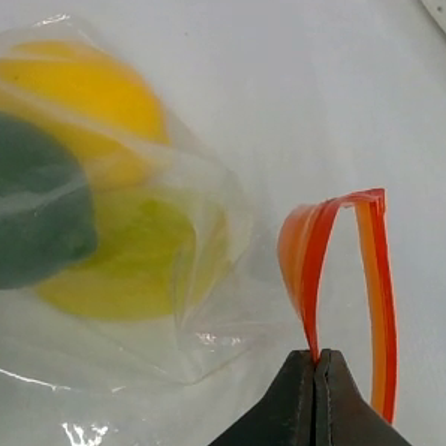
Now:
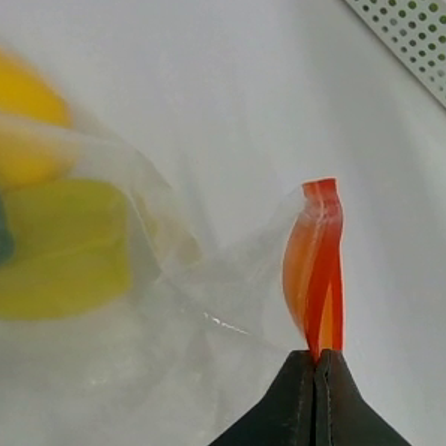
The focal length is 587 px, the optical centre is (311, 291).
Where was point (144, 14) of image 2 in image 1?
[264, 65]
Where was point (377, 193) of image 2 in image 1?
out of view
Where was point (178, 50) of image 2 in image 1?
[293, 101]
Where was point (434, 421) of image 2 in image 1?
out of view
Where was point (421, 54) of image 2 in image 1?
out of view
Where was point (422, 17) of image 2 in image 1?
out of view
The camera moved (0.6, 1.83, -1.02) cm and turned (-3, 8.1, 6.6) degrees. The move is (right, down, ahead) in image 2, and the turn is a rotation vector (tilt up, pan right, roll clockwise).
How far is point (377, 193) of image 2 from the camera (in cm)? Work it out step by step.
Same point in image 1: out of view, so can't triangulate
Depth by eye ~ 43.9 cm
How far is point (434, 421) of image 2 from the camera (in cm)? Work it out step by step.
Same point in image 1: out of view, so can't triangulate
Depth by eye ~ 41.7 cm
